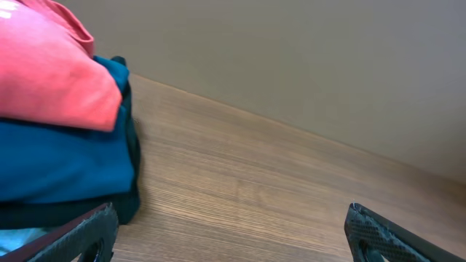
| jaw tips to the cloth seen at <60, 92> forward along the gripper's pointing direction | 10.0 cm. |
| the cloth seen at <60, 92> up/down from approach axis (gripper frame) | 2.2 cm up. |
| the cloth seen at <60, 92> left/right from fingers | 12.9 cm to the left. |
